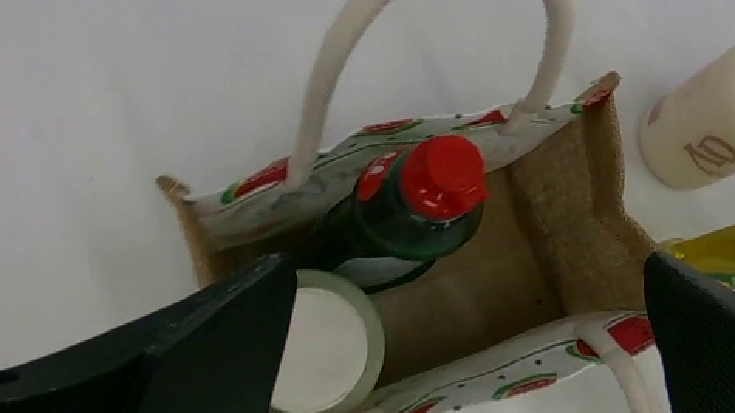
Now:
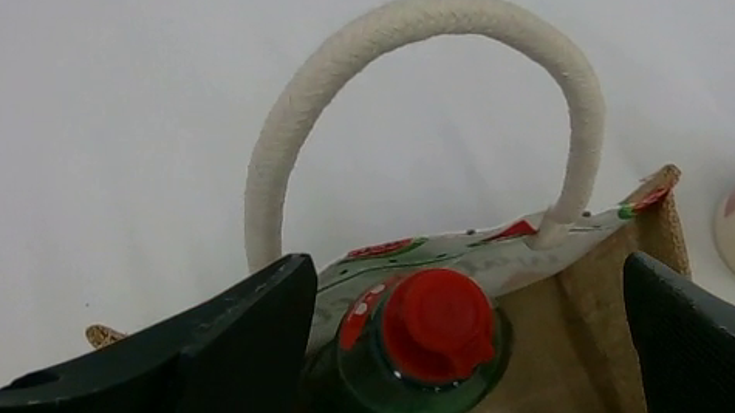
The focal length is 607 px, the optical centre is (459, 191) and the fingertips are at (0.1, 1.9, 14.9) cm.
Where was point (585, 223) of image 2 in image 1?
[544, 115]
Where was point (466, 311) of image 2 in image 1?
[470, 166]
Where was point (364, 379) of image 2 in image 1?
[380, 223]
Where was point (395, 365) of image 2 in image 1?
[411, 208]
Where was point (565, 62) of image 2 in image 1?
out of view
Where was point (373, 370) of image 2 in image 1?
[389, 215]
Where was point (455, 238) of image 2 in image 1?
[445, 121]
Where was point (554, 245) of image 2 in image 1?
[518, 132]
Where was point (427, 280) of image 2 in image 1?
[441, 142]
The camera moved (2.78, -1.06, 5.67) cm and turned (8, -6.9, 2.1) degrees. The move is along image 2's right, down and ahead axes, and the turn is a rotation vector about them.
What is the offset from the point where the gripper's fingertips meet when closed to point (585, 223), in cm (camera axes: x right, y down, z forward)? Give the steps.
In image 1: (544, 115)
Lens distortion: small
Corrected for the turn = (544, 115) rotated by (-8, 6.9, -2.1) degrees = (618, 195)
Shift in x = 618 - 585 = 33 px
Pixels from centre = 618 - 459 = 159 px
Depth = (focal length * move right - pixels from centre * move ahead) / shift = (607 * 2.78 - 159 * 5.67) / 33 = (1687.46 - 901.53) / 33 = 785.93 / 33 = 23.8 cm
Right of the camera = (x - centre x) * depth / focal length = (585 - 459) * 23.8 / 607 = 4.9 cm
Down from the camera = (y - centre y) * depth / focal length = (223 - 191) * 23.8 / 607 = 1.3 cm
Offset = (right, down, depth) - fingertips = (4.9, 1.3, 23.8) - (0.1, 1.9, 14.9) = (4.8, -0.6, 8.9) cm
Would closing now pinch that exact spot? no
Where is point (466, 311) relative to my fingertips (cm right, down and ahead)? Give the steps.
In image 1: (470, 166)
Lens distortion: small
Corrected for the turn = (470, 166) rotated by (-8, 6.9, -2.1) degrees = (545, 249)
Shift in x = 545 - 466 = 79 px
Pixels from centre = 545 - 459 = 86 px
Depth = (focal length * move right - pixels from centre * move ahead) / shift = (607 * 2.78 - 86 * 5.67) / 79 = (1687.46 - 487.62) / 79 = 1199.84 / 79 = 15.2 cm
Right of the camera = (x - centre x) * depth / focal length = (466 - 459) * 15.2 / 607 = 0.2 cm
Down from the camera = (y - centre y) * depth / focal length = (311 - 191) * 15.2 / 607 = 3.0 cm
Offset = (right, down, depth) - fingertips = (0.2, 3.0, 15.2) - (0.1, 1.9, 14.9) = (0.1, 1.1, 0.3) cm
Would closing now pinch that exact spot? yes
